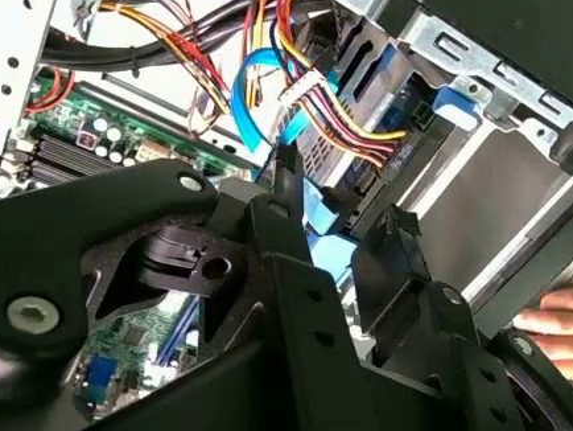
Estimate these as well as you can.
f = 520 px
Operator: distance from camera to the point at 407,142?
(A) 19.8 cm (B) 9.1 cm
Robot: A
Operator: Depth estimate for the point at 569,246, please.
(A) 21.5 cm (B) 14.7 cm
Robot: A
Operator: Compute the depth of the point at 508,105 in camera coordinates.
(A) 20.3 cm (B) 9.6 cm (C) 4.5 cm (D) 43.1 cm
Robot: A
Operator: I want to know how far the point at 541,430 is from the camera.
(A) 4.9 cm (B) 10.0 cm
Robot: B
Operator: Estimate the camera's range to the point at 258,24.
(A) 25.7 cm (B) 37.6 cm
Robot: A
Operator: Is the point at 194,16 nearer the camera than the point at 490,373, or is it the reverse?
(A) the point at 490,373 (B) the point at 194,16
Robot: A
